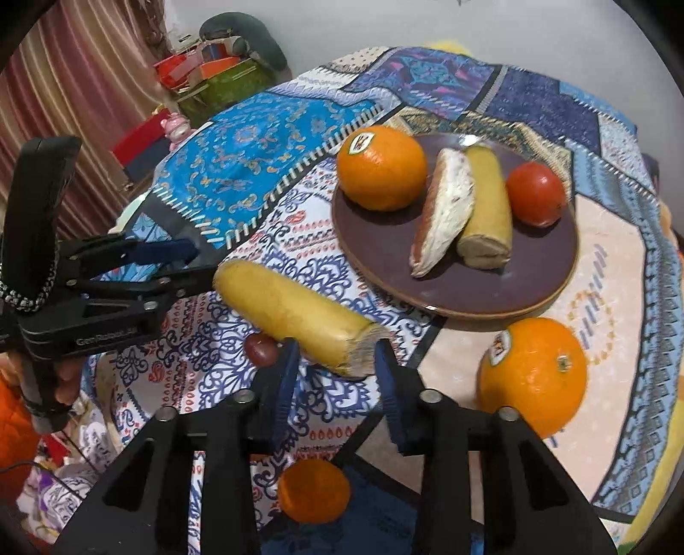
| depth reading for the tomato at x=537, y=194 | 131 millimetres |
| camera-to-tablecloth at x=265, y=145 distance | 264 millimetres |
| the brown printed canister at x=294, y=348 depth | brown printed canister not found |
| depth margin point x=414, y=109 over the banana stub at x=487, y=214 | 151 millimetres |
